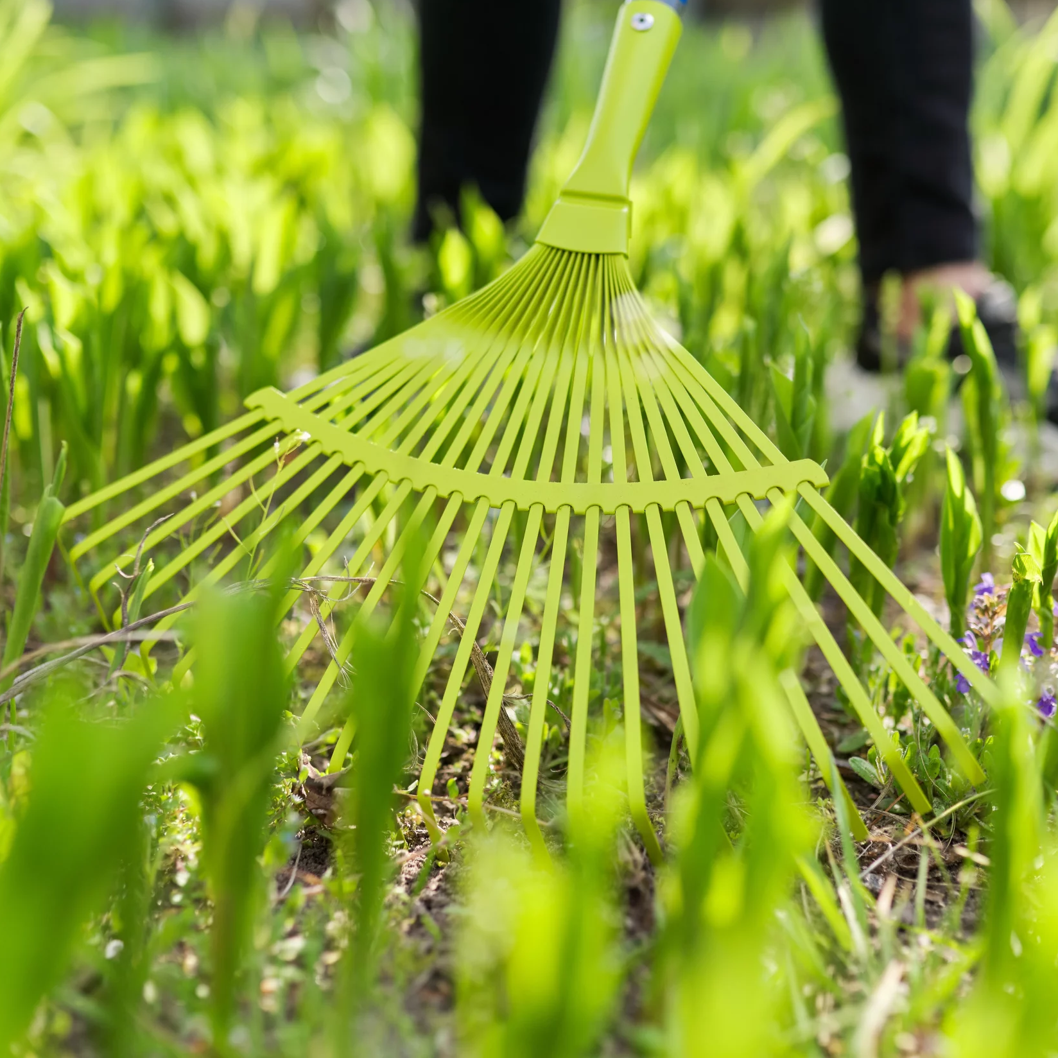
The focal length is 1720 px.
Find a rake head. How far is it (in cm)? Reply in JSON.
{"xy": [514, 504], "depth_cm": 77.6}
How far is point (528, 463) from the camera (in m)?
0.797
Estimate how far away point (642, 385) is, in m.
0.812
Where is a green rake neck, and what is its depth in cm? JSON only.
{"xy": [614, 133], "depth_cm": 84.1}
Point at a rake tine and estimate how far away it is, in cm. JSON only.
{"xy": [628, 623], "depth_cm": 71.5}
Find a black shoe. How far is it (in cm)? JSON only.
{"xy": [1008, 363], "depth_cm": 117.6}
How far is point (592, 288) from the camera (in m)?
0.843
